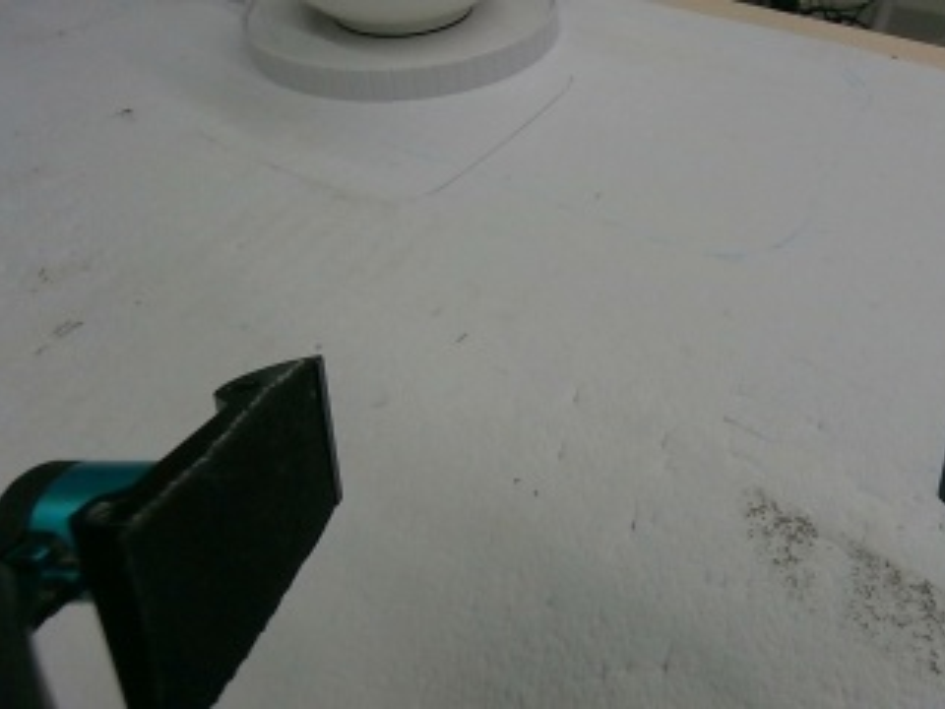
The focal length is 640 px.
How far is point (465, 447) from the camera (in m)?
0.18
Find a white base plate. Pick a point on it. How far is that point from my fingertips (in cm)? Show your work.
Where the fingertips would meet: at (619, 391), depth ~ 11.2 cm
White base plate: at (332, 63), depth ~ 30.1 cm
Ahead = object depth - fingertip depth = 30.1 - 11.2 = 18.9 cm
Right of the fingertips ~ -12.0 cm
Down from the fingertips ~ -14.3 cm
Distance = sqrt(ahead**2 + right**2 + down**2) = sqrt(18.9**2 + (-12.0)**2 + (-14.3)**2) = 26.6 cm
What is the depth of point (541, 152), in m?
0.27
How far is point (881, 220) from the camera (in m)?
0.24
